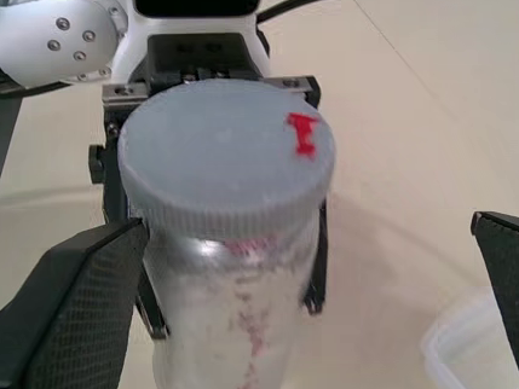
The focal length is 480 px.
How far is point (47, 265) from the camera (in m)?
0.07
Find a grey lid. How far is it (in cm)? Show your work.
Pixel: (214, 168)
Edge pixels: (120, 160), (334, 160)
Span in the image = 334 - 120 = 214 px
Physical span ≈ 4.7 cm
Distance from the camera = focal length · physical span / span in the image = 480 · 4.7 / 214 = 10.5 cm
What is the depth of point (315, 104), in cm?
18.1
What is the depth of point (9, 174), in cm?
36.2
